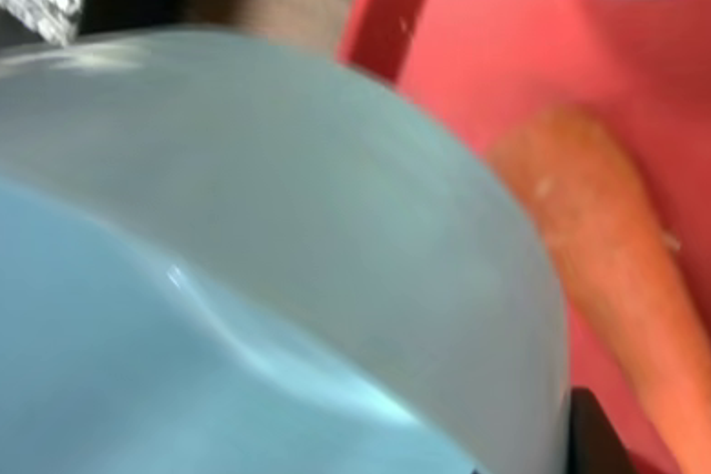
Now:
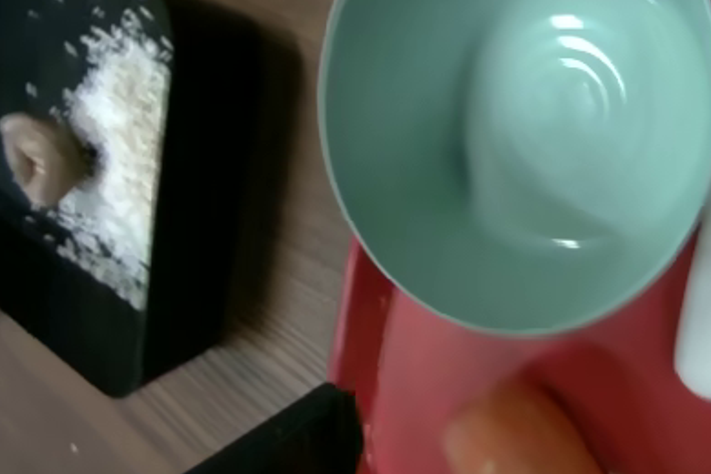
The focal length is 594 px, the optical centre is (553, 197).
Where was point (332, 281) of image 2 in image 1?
[329, 5]
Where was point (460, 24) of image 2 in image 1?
out of view
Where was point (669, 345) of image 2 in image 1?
out of view
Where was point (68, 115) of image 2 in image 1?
out of view
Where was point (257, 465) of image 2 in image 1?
on the gripper
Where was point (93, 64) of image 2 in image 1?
out of view
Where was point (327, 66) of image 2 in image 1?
out of view
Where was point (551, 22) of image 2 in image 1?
out of view
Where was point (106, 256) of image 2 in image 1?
out of view
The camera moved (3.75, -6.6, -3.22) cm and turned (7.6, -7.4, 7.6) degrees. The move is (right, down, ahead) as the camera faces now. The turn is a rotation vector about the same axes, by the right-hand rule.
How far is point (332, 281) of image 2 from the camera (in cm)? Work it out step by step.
Match in image 1: (329, 5)
Lens distortion: small
With the camera's turn undone = (329, 5) rotated by (-7.6, 7.4, -7.6) degrees = (402, 119)
Disparity in y = 119 - 281 = -162 px
Pixels from centre = 119 - 197 = -78 px
Depth = (focal length * move down - pixels from centre * move ahead) / disparity = (594 * (-6.6) - (-78) * (-3.22)) / (-162) = (-3920.4 - 251.16) / (-162) = -4171.56 / (-162) = 25.8 cm
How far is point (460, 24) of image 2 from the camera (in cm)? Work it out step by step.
Match in image 1: out of view, so can't triangulate
Depth by eye: about 19.2 cm
